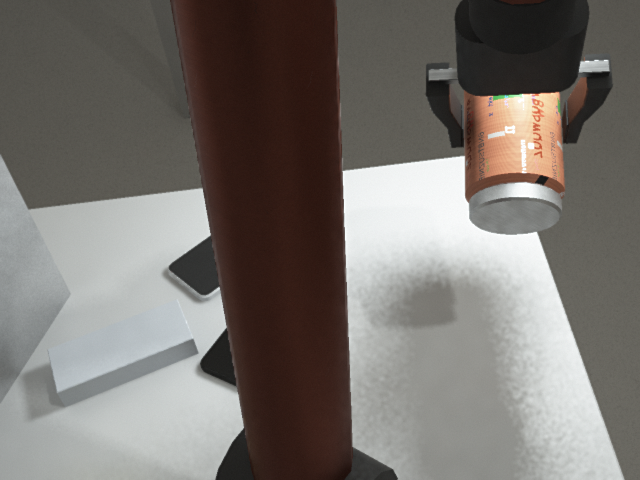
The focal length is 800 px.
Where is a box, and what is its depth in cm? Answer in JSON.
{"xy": [121, 353], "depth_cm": 74.4}
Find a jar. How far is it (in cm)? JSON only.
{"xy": [513, 162], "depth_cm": 58.6}
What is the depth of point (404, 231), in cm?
85.0
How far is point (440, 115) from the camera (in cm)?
58.7
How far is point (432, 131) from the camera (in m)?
2.200
